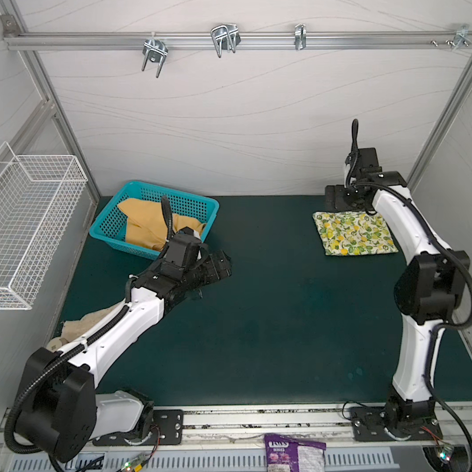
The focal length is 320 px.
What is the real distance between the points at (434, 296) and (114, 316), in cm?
54.8
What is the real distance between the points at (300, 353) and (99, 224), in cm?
71.9
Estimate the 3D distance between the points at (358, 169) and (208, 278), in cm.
43.2
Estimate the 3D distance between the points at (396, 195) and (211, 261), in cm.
41.8
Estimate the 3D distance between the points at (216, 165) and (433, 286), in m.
0.831
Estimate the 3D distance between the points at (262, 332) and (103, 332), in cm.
51.5
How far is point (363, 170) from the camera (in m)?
0.752
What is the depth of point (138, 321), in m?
0.525
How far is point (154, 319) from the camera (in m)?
0.568
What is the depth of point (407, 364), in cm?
65.0
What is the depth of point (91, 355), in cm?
44.7
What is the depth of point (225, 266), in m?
0.766
